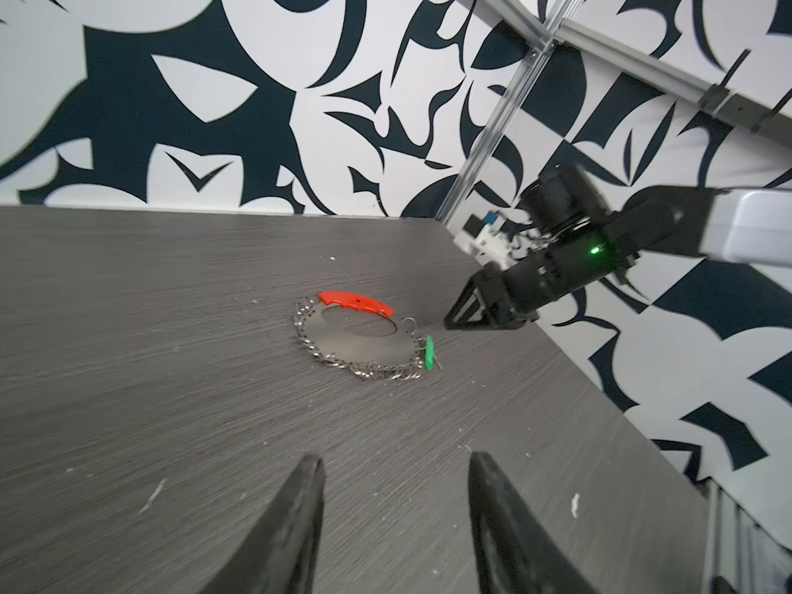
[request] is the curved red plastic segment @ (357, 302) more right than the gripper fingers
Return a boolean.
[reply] False
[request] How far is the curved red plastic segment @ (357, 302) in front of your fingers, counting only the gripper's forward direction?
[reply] 0.369m
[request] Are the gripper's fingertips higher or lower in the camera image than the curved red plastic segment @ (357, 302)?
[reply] Lower
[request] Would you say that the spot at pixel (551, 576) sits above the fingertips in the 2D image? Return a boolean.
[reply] False
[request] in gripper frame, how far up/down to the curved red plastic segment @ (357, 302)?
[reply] Down: 0.156m
